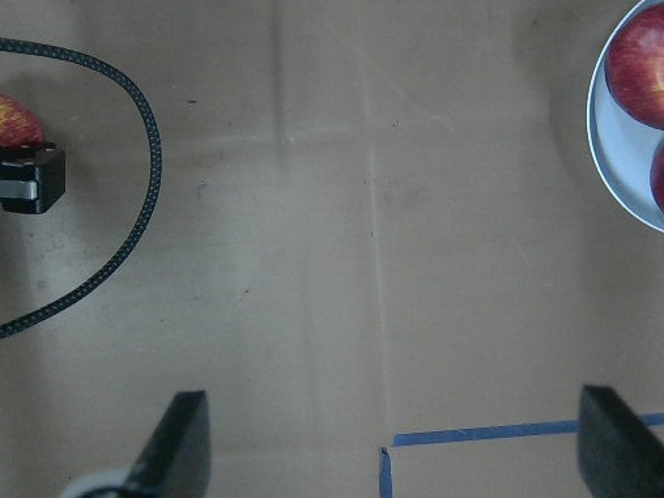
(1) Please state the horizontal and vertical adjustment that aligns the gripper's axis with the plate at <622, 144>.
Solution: 178mm right, then 59mm up
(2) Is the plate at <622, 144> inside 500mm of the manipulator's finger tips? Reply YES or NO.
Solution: YES
